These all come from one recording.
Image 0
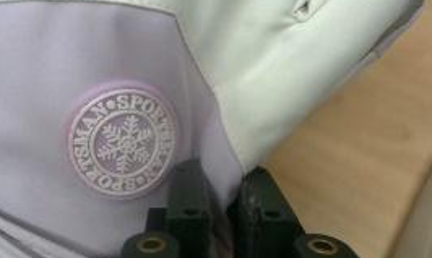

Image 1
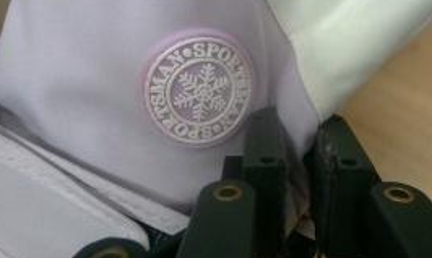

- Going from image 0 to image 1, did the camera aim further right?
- no
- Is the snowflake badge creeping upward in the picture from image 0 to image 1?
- yes
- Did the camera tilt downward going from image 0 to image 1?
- yes
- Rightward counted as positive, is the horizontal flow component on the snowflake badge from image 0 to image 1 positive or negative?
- positive
